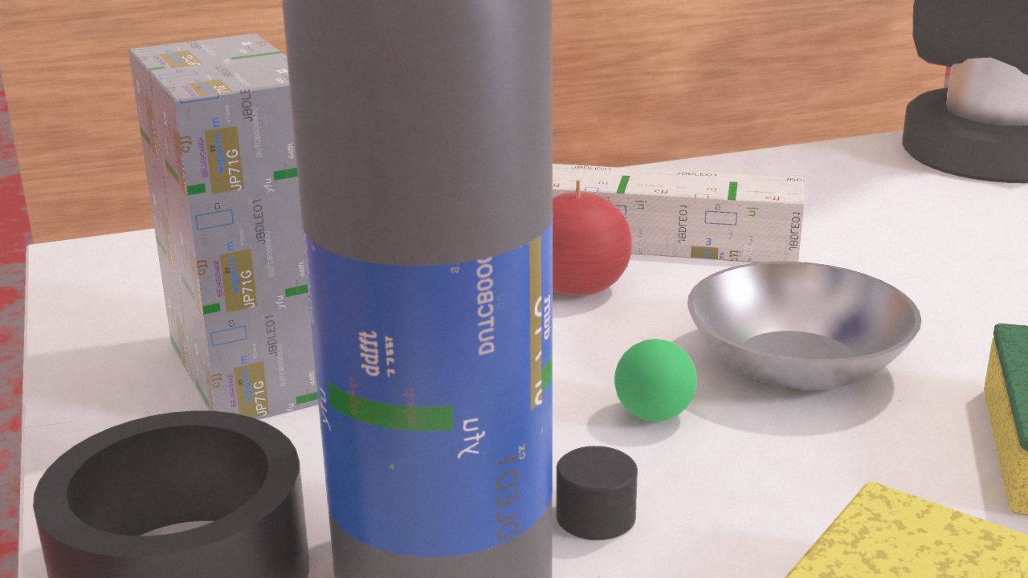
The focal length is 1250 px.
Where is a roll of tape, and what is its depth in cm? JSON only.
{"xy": [173, 490], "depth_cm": 53.1}
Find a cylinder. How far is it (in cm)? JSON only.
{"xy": [596, 492], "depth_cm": 51.3}
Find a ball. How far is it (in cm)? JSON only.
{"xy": [655, 380], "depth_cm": 58.7}
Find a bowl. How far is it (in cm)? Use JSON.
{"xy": [803, 323], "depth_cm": 68.8}
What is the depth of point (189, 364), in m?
0.647
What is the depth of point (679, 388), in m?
0.589
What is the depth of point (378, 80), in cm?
37.7
